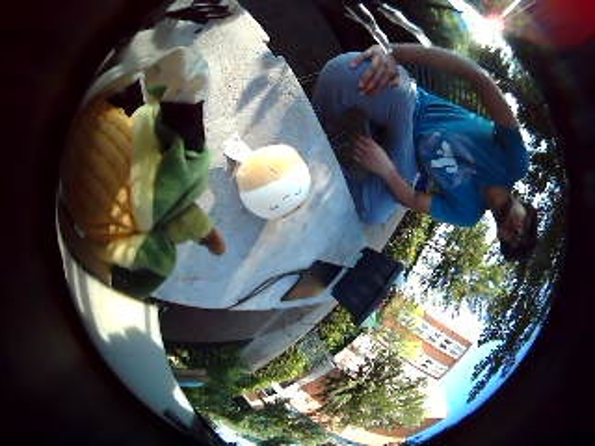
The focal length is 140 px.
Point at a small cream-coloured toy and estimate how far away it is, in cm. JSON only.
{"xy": [274, 179], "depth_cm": 18.2}
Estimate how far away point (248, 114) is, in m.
0.197
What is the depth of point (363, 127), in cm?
53.4
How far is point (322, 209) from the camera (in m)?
0.436
